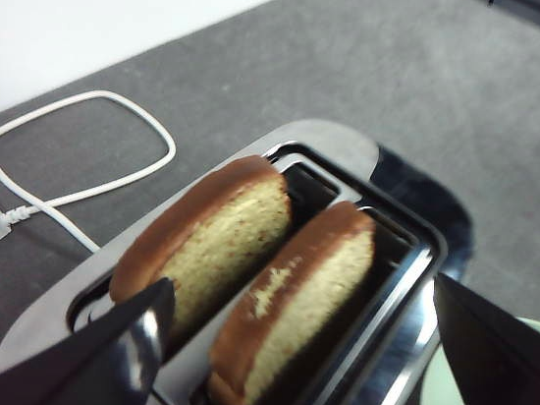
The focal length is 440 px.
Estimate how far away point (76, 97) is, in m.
0.555
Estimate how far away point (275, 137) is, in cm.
29.6
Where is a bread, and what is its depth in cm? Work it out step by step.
Pixel: (315, 272)
Edge pixels: (210, 395), (365, 215)
Span in pixels = sqrt((365 - 210)**2 + (395 - 215)**2) = 238 px
Physical span ~ 10.4 cm
Distance = focal length * physical span / span in pixels = 440 * 10.4 / 238 = 19.2 cm
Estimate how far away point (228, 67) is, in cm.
64.7
